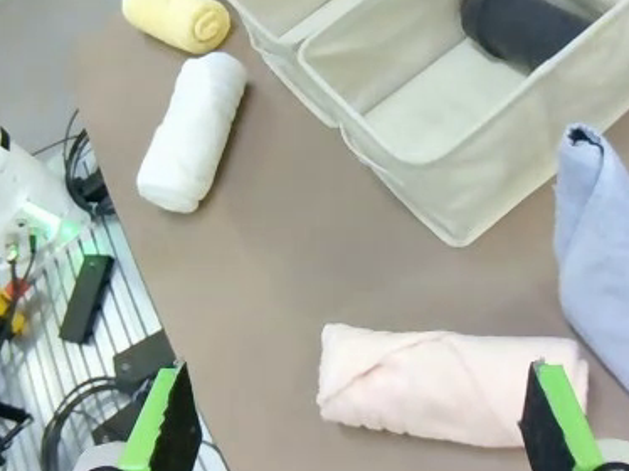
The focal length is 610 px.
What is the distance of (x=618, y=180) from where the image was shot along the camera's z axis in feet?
1.174

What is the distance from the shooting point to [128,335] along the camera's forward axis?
883 millimetres

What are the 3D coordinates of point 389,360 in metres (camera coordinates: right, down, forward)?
(0.058, 0.098, 0.467)

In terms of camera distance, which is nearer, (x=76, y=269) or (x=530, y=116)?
(x=530, y=116)

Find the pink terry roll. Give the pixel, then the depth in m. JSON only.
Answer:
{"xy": [446, 387], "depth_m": 0.443}

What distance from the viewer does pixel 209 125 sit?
2.352 feet

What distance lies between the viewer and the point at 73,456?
81.3 centimetres

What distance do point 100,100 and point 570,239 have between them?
0.789 m

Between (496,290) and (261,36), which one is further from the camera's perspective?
(261,36)

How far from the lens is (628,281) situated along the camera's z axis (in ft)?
1.265

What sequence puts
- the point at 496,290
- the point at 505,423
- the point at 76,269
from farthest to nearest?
the point at 76,269
the point at 496,290
the point at 505,423

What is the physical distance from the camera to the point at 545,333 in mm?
504

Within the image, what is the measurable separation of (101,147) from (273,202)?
0.346 metres

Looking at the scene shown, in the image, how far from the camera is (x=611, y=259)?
384 millimetres

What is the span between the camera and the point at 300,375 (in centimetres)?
58.3

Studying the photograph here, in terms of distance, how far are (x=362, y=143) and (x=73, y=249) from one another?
2.176 ft

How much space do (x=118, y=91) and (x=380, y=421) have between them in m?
0.699

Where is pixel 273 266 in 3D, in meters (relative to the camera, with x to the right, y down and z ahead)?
(-0.044, 0.033, 0.653)
